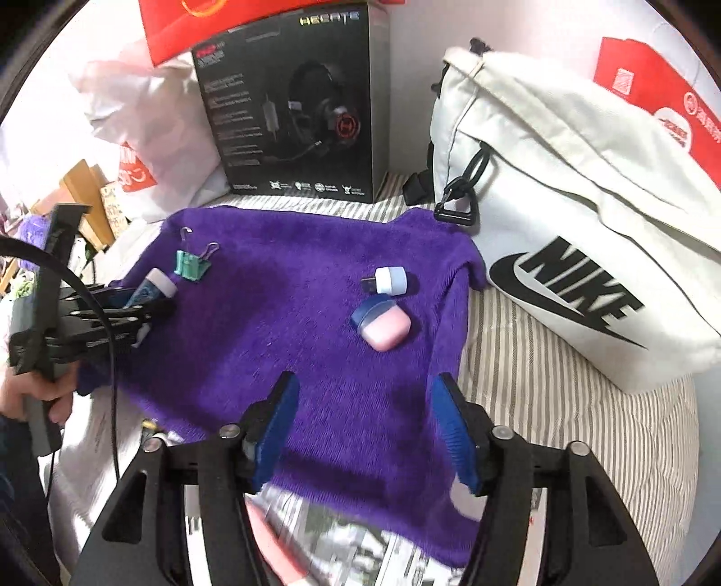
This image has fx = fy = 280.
Checking: how far is pixel (x=467, y=236) from my camera right now (inches)? Roughly is fine. Number only.
8
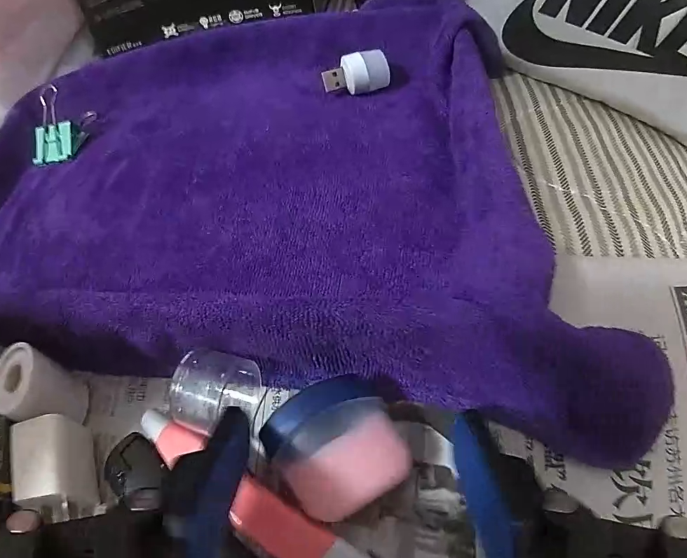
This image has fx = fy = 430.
Checking: how far is pixel (x=219, y=298) from my camera right now (inches)? Roughly is fine. Number only.
5
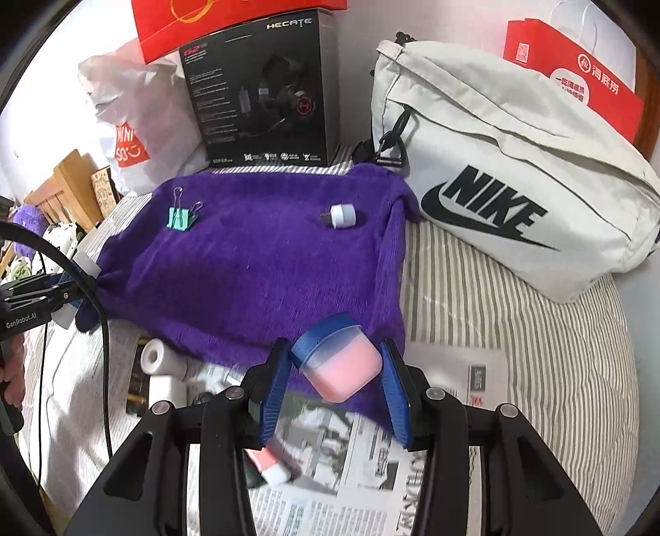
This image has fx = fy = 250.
Checking: how far is pixel (x=252, y=134) from my camera right now (inches)? Roughly is fine. Number only.
12
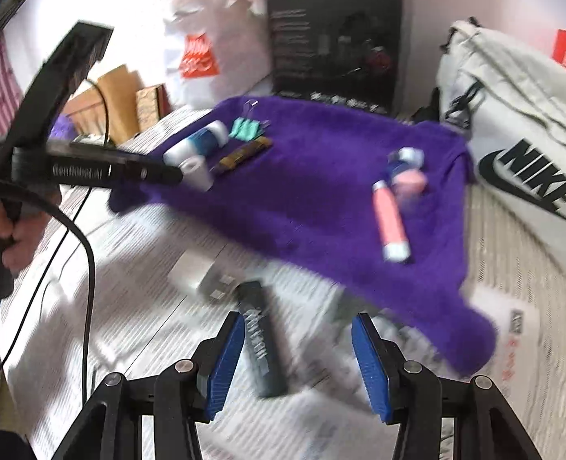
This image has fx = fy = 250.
Checking: how far is pixel (x=287, y=171) from my camera right now (inches)? Roughly is fine. Number only.
10
